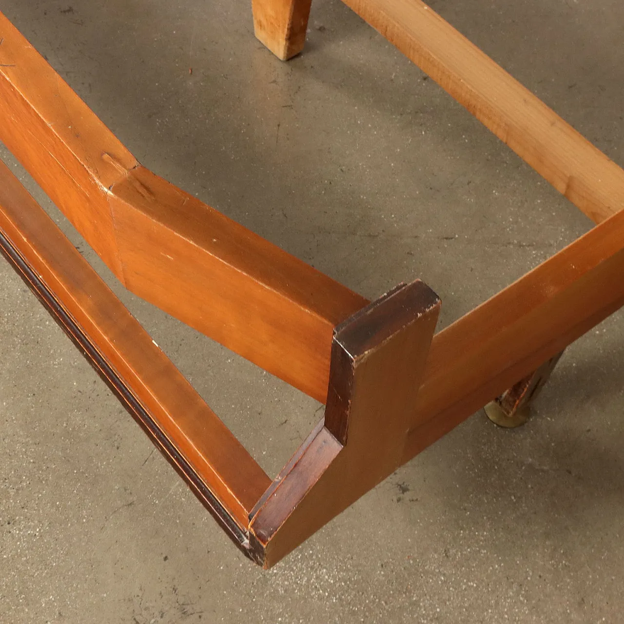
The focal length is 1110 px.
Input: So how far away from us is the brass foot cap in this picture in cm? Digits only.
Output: 101.3
